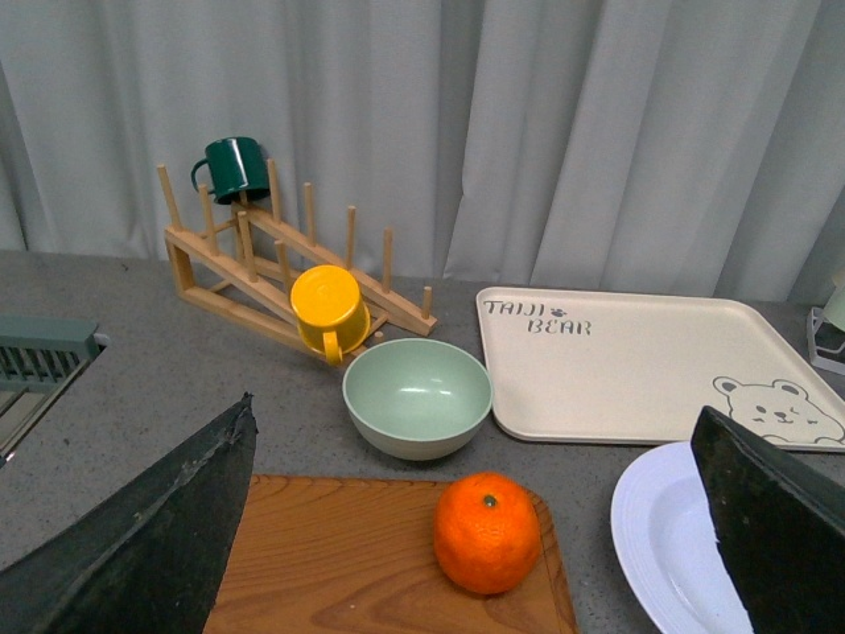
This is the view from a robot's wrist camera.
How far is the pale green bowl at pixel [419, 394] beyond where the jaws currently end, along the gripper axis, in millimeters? about 346 mm
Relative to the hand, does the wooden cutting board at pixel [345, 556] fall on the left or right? left
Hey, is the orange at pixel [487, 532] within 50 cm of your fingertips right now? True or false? true
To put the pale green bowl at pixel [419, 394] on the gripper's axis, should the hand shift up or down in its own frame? down
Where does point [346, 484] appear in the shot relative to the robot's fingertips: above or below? below
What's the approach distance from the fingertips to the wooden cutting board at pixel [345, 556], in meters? about 0.169 m
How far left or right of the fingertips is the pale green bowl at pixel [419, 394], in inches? 0.5 in left
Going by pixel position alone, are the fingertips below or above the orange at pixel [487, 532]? above
